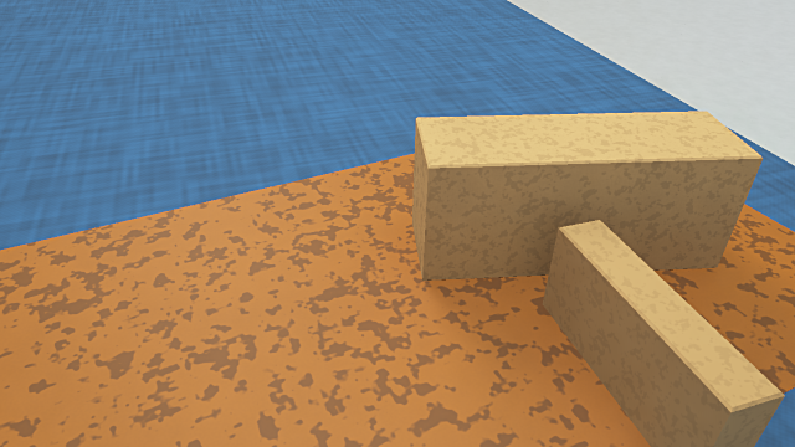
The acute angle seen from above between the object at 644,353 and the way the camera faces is 19°.
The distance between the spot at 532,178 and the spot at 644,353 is 0.07 m.
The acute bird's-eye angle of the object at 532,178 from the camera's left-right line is 5°.
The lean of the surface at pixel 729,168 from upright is 0°.
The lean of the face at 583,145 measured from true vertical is 90°.
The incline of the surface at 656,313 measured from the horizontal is 0°.
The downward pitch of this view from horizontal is 35°.
